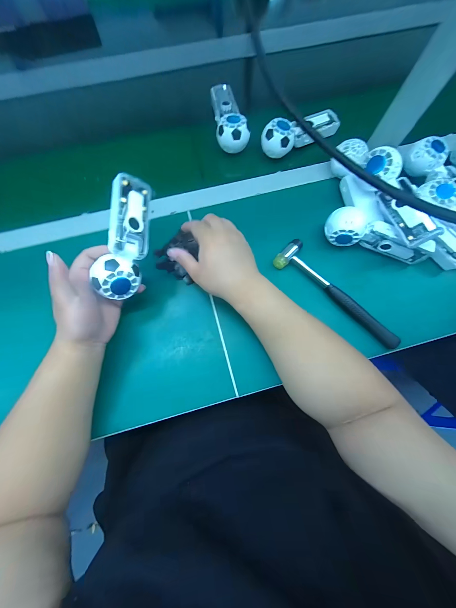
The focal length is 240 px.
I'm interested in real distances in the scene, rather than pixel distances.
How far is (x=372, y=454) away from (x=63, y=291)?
0.39 m

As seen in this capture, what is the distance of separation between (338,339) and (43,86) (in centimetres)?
98.9

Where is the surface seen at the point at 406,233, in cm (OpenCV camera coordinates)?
(27.4, -10.8, 36.1)

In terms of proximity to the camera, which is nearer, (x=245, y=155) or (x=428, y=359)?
(x=245, y=155)

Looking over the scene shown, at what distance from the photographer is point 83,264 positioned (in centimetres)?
31.7

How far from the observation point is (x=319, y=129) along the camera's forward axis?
0.48 metres

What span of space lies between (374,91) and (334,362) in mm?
662

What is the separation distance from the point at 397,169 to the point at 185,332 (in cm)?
43.0

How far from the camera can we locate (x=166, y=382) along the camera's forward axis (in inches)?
15.15

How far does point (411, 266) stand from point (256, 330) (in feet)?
1.05

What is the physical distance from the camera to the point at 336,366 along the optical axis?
1.001 ft

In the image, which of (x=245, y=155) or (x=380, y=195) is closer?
(x=380, y=195)

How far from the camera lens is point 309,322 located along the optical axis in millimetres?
331

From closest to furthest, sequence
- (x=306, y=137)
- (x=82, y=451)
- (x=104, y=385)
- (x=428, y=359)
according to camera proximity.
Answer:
(x=82, y=451) → (x=104, y=385) → (x=306, y=137) → (x=428, y=359)

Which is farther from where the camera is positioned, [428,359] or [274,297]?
[428,359]

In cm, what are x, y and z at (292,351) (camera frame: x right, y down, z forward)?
(8.8, 6.5, 32.3)

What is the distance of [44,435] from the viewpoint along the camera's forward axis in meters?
0.29

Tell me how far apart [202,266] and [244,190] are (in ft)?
0.74

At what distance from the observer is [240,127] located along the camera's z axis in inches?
17.43

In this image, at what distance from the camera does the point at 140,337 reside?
39.2 centimetres

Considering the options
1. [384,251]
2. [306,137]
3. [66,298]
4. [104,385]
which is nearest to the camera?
[66,298]

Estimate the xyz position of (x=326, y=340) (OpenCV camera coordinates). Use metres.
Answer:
(0.134, 0.050, 0.319)

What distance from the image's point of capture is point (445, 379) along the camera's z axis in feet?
1.95
